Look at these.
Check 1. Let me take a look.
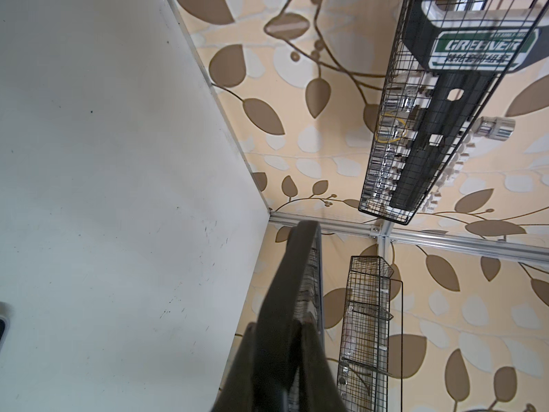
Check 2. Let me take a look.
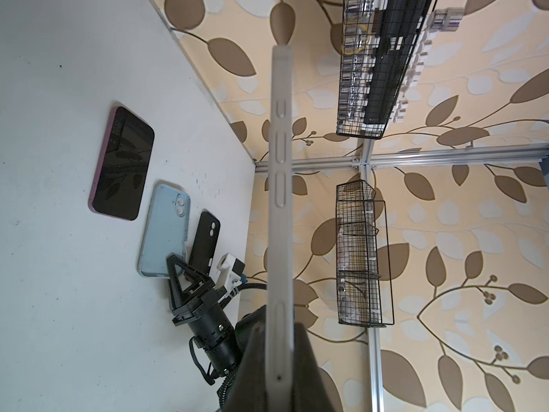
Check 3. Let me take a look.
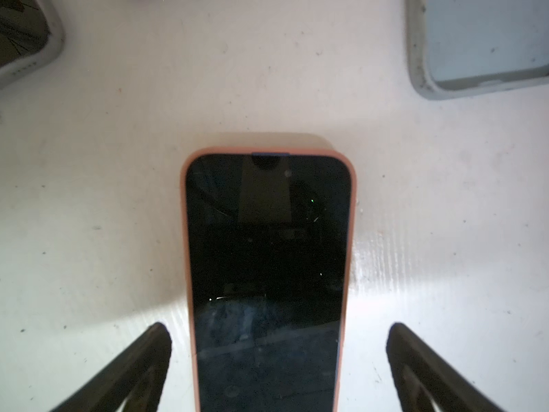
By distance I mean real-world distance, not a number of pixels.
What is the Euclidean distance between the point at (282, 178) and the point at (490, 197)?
The distance is about 105 millimeters.

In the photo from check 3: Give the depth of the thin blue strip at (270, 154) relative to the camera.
Roughly 96 millimeters.

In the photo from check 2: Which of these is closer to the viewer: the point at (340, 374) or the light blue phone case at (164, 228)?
That would be the light blue phone case at (164, 228).

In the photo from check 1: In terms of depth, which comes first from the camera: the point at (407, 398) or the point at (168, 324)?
Closer: the point at (168, 324)

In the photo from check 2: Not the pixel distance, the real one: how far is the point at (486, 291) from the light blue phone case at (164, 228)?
Somewhere around 845 millimeters.

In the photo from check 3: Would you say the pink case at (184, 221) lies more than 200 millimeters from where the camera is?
no

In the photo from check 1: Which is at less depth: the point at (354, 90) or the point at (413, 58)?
The closer one is the point at (413, 58).

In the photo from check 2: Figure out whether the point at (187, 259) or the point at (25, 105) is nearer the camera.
I'd say the point at (25, 105).

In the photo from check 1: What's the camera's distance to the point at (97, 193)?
The depth is 287 millimeters.

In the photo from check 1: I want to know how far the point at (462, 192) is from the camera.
Approximately 557 millimeters.

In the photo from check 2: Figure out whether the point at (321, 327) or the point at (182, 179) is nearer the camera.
The point at (182, 179) is nearer.

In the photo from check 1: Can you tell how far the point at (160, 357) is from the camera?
Looks like 413 millimeters.

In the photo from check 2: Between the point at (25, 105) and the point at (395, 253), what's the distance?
833 millimeters

